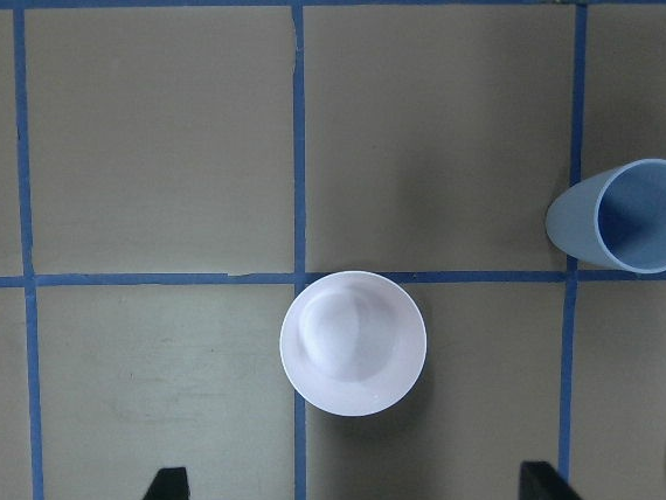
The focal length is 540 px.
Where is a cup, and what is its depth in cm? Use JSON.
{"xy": [615, 221], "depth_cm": 45.8}
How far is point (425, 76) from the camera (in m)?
0.468
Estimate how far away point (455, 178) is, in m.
0.475
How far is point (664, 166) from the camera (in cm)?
37.1
